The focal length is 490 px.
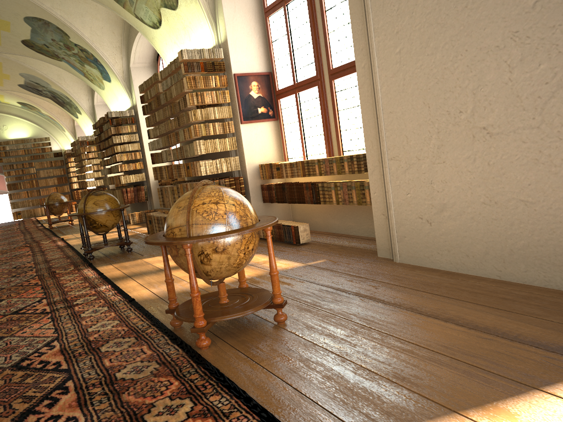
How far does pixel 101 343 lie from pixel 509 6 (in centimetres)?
493

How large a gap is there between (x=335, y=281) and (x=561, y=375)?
3043 mm

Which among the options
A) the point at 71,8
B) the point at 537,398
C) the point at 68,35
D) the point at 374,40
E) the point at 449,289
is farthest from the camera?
the point at 68,35

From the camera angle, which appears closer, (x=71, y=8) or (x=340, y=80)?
(x=340, y=80)

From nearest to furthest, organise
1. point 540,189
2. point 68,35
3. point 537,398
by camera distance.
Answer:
1. point 537,398
2. point 540,189
3. point 68,35

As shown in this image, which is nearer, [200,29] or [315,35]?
[315,35]

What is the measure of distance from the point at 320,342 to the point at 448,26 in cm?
344

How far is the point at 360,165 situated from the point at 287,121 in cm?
321

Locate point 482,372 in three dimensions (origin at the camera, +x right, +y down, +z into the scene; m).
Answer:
(1.30, 0.99, 3.16)

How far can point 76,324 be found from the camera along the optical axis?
548cm

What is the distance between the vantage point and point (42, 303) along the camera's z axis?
6763 mm

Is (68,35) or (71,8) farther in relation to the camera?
(68,35)

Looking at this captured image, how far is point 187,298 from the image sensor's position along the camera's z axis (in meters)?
6.04

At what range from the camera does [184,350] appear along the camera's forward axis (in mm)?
4230

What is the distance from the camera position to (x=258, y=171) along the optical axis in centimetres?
1012

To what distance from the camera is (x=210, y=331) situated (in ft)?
15.4

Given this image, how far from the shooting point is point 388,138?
606 centimetres

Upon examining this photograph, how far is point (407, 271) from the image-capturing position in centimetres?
582

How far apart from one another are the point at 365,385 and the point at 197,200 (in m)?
2.14

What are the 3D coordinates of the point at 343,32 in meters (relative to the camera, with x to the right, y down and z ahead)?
(1.02, -3.07, 7.94)

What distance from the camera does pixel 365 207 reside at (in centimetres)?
831

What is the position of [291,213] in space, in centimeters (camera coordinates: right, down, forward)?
(22, -16, 1055)

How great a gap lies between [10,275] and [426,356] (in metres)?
8.61
